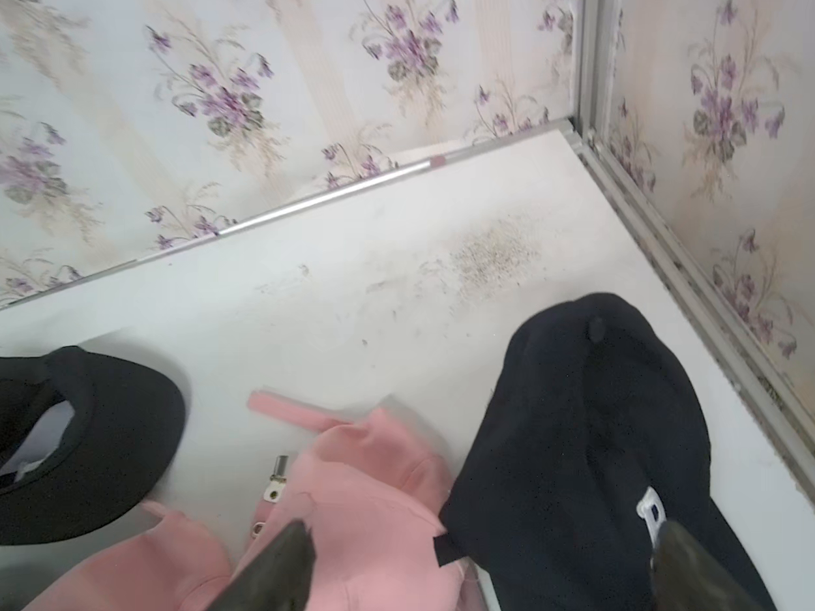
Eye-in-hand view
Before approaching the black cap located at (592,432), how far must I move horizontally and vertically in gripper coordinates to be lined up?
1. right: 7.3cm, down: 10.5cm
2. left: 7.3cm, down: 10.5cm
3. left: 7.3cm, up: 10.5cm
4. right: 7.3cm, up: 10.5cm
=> 1
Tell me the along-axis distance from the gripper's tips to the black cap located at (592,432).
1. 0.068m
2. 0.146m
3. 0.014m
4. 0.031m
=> 2
